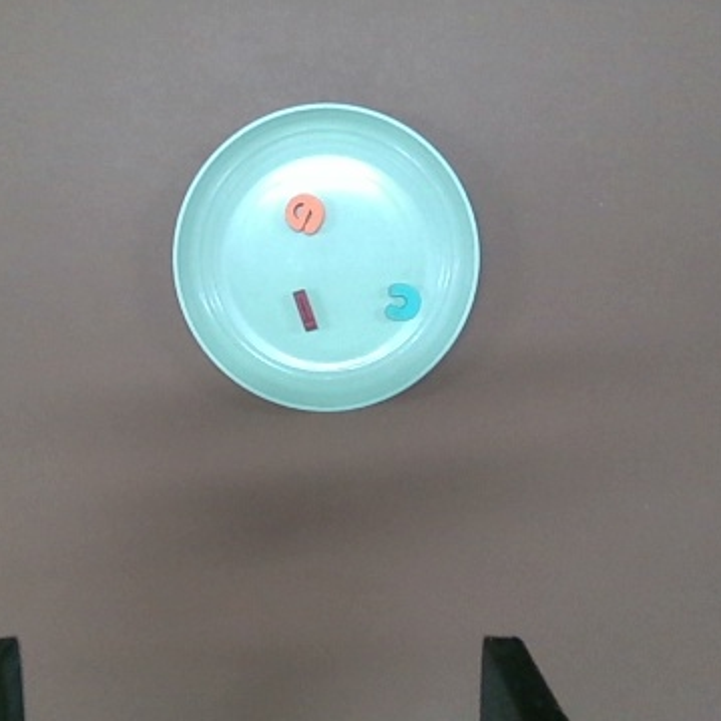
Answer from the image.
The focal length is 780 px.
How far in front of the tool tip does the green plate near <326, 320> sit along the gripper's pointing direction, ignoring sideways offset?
I'd say 370 millimetres.
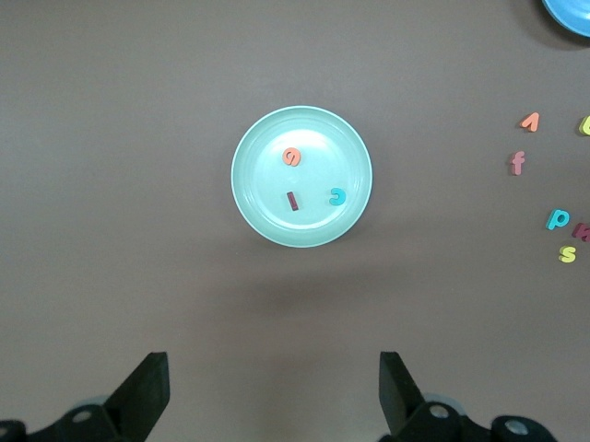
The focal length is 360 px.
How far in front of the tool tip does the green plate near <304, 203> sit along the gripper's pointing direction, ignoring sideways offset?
I'd say 367 millimetres.
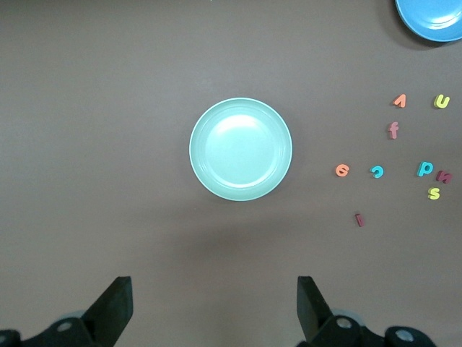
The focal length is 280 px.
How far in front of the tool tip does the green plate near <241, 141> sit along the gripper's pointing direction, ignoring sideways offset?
I'd say 400 millimetres.
